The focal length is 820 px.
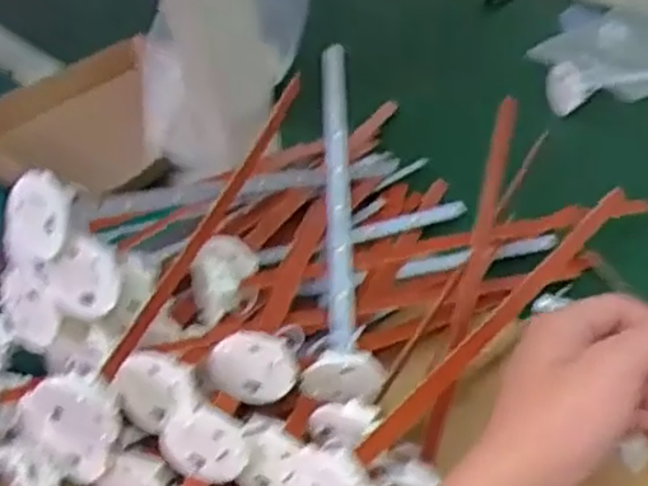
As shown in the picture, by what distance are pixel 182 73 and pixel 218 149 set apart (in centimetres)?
5.6

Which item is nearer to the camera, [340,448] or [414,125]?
[340,448]

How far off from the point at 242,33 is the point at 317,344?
0.653ft

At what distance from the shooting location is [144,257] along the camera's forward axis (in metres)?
0.415

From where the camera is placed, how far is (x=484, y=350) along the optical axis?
0.423 meters

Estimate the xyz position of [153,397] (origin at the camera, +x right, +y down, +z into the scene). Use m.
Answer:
(-0.077, 0.070, 0.368)

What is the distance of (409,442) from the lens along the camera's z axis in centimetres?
40.2

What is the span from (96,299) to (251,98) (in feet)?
0.618

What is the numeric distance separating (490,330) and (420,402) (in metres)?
0.061

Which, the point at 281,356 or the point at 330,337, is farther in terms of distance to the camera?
the point at 330,337

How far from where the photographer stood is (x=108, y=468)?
1.227ft

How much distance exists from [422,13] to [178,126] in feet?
1.170

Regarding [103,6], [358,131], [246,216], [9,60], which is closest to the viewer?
[246,216]

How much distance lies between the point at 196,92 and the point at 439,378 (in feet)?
0.837

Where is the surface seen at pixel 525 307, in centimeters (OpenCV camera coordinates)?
(10.9, 3.5, 44.2)

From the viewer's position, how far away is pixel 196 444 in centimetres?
35.9

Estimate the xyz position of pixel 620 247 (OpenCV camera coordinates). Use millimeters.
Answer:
(246, 4, 677)

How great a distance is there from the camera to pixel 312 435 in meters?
0.386

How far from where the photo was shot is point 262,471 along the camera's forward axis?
0.371m

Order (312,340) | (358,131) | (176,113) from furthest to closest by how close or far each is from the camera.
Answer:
(358,131), (176,113), (312,340)

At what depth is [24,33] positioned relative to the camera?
39.69 inches

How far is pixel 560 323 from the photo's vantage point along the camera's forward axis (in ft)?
1.266

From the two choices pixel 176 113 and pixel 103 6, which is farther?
pixel 103 6
